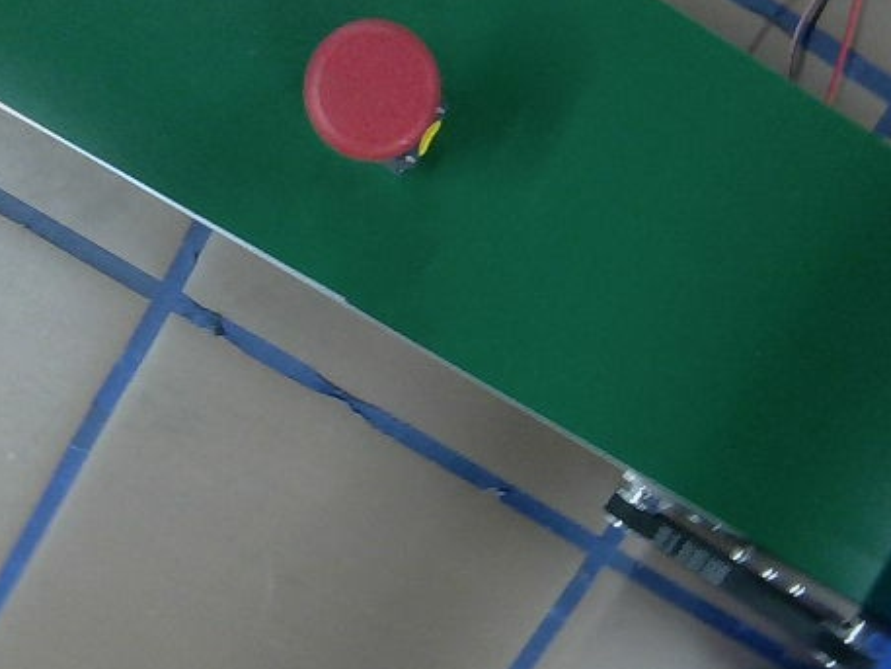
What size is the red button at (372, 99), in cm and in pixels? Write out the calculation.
True size ≈ 3.9 cm
Opposite edges: (372, 20), (372, 160)
Apparent size = 160 - 20 = 140 px
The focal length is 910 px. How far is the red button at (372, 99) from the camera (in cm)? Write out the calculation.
Distance = focal length · true size / apparent size = 910 · 3.9 / 140 = 25.4 cm
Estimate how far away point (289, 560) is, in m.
0.44
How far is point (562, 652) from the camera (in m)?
0.45
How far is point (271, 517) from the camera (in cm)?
43.3
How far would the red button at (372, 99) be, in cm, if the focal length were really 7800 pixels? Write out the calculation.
Distance = focal length · true size / apparent size = 7800 · 3.9 / 140 = 217.3 cm
